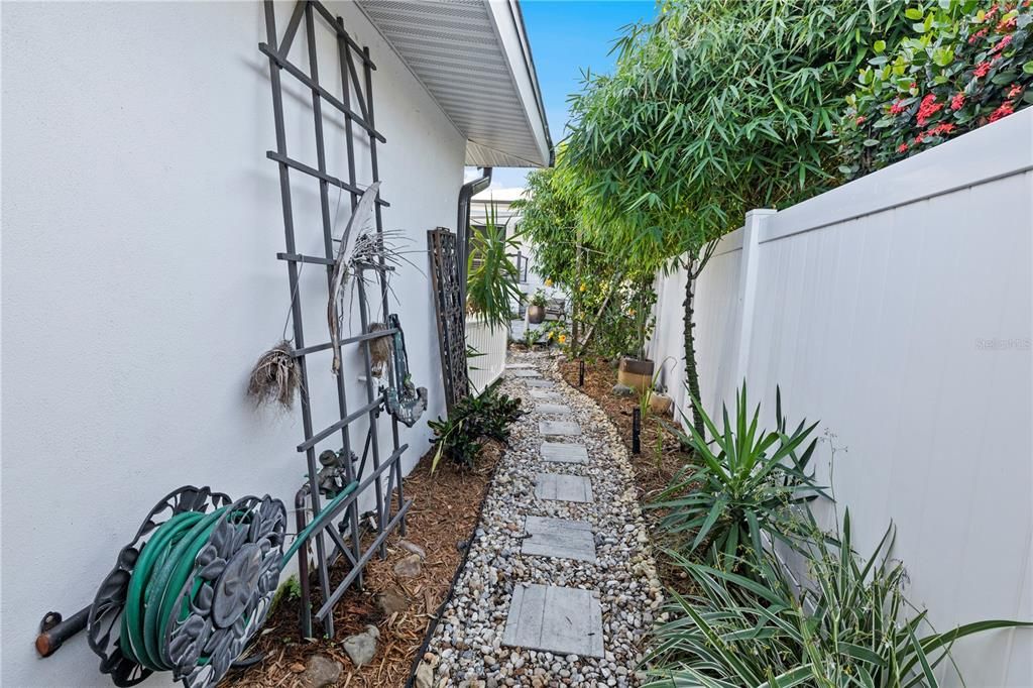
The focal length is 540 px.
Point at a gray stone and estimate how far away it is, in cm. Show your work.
Pixel: (555, 620)
Opposite edges: (508, 613), (601, 628)
Size in pixels = sqrt((601 - 508)^2 + (628 - 613)^2) = 94 px
True size: about 35.1 cm
Distance = focal length * true size / size in pixels = 540 * 35.1 / 94 = 201.6 cm
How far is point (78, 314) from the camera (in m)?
1.20
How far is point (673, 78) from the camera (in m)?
2.47
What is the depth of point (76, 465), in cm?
120.4
